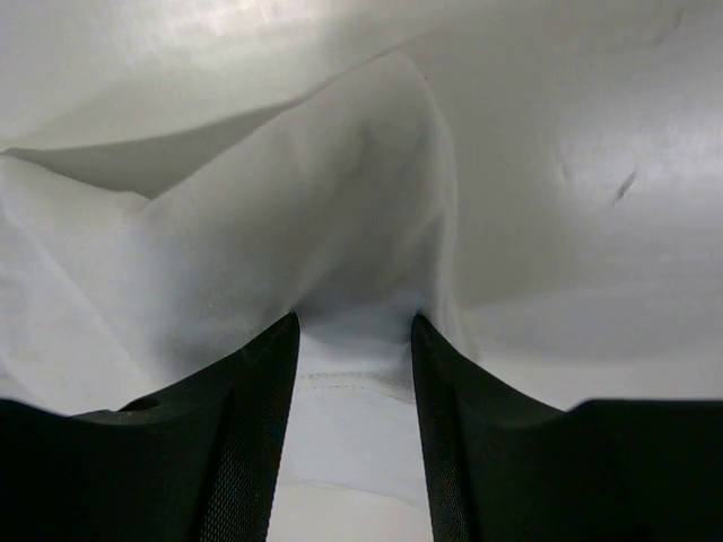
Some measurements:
What distance is pixel (x=615, y=160) from the camera at? Answer in centimetres.
I'd estimate 11.0 centimetres.
What distance is pixel (x=259, y=200) from the camera at? Answer in centimetres.
I'd estimate 12.4 centimetres.
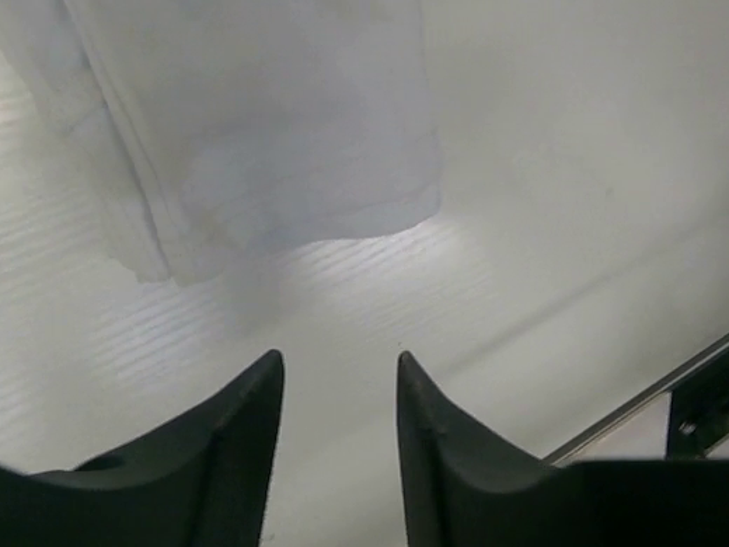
What distance is pixel (x=618, y=326) from the camera at? Answer in centimetres.
I'd estimate 41.5 centimetres.
What distance is pixel (x=72, y=135) from the camera at? Answer in centimetres.
I'd estimate 20.9 centimetres.
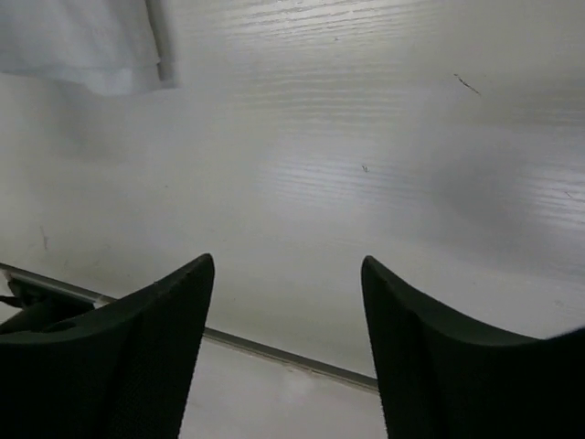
What distance is pixel (x=27, y=66) from the camera at? Answer in centimetres.
I'd estimate 26.9 centimetres.
What distance is pixel (x=332, y=56) from the camera at? Answer in centimetres.
I'd estimate 20.0 centimetres.
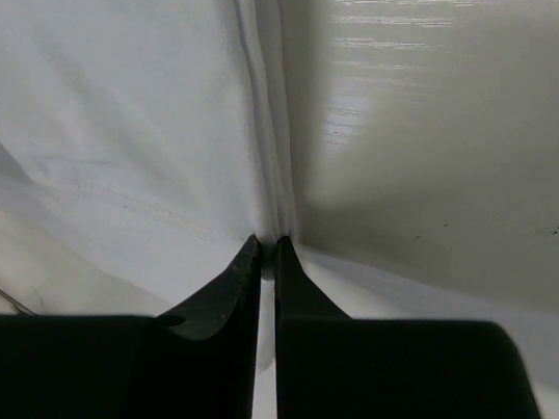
What distance is pixel (x=537, y=49) from the camera at? Answer in centimetres.
I'd estimate 7.4 centimetres.
What distance is pixel (x=210, y=256) from the camera at? Answer in centimetres.
I'd estimate 18.6 centimetres.
